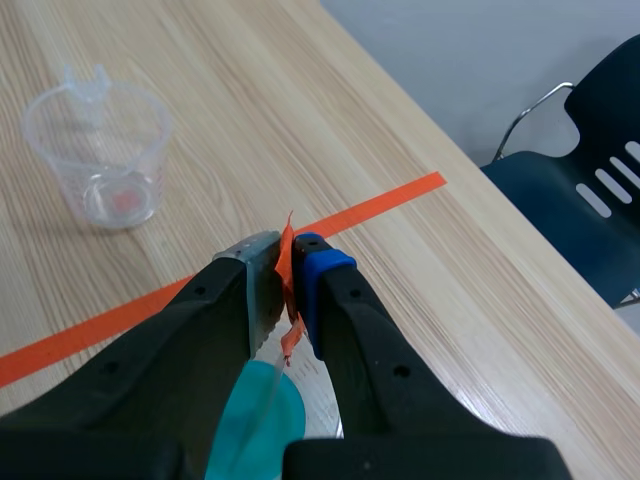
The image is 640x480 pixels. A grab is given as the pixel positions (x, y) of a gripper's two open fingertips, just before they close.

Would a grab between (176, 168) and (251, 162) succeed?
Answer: No

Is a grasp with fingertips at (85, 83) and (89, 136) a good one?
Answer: Yes

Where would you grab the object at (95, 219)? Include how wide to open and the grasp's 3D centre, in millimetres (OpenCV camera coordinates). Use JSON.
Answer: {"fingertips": [[11, 144], [78, 138]], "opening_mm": 43, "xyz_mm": [-208, -72, 287]}

